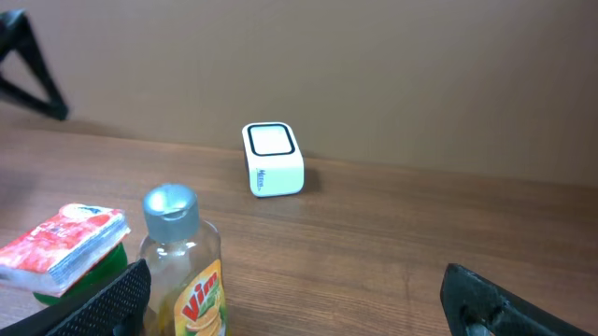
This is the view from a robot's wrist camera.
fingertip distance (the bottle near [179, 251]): 4.6 inches
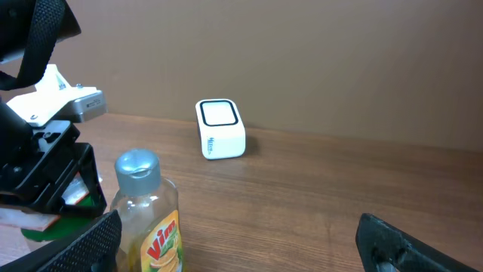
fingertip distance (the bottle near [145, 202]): 4.6 inches
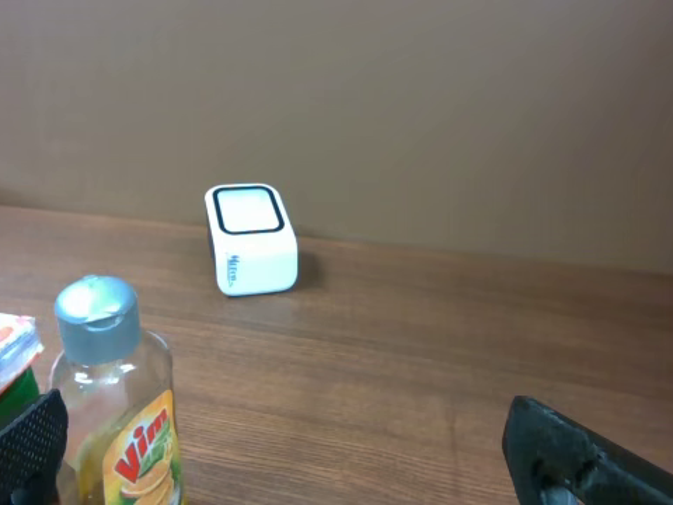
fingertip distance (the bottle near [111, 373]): 4.6 inches
